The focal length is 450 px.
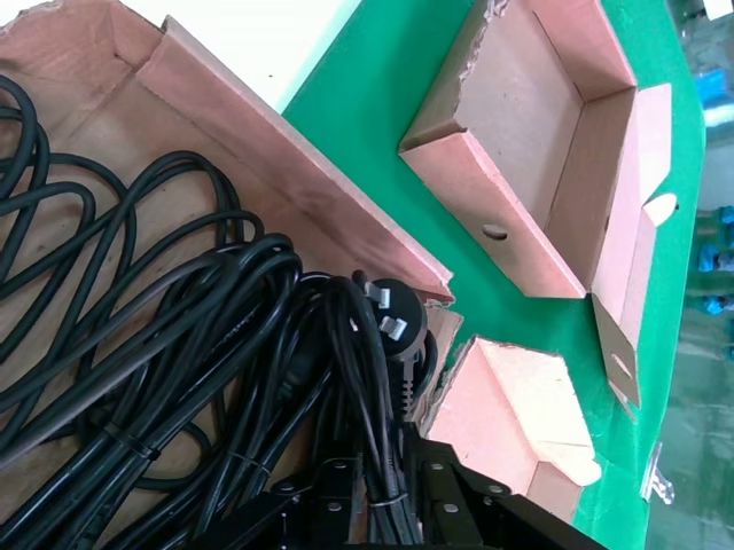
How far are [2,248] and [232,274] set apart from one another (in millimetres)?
76

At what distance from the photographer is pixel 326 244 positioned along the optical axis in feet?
0.819

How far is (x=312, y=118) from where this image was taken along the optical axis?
0.828 ft

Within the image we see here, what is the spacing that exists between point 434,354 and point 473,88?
0.722ft

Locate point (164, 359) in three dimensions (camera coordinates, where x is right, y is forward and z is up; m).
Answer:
(-0.078, 0.171, -0.032)

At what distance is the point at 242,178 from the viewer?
221mm

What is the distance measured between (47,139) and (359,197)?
12.1cm

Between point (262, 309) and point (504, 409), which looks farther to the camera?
point (504, 409)

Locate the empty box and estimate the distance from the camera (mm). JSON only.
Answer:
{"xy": [539, 150], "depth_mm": 400}

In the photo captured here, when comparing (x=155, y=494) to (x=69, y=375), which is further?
(x=155, y=494)

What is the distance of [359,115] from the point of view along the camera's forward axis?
273 mm

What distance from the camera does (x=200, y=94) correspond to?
0.180 meters

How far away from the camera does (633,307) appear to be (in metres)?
0.502

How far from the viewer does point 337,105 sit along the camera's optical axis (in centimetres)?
26.4

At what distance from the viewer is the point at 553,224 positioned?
391 millimetres

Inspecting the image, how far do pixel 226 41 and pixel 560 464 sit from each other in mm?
380

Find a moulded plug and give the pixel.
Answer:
[396, 327]

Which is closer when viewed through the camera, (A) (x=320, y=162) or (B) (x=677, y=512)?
(A) (x=320, y=162)

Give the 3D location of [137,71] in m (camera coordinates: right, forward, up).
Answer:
(-0.095, 0.181, 0.084)
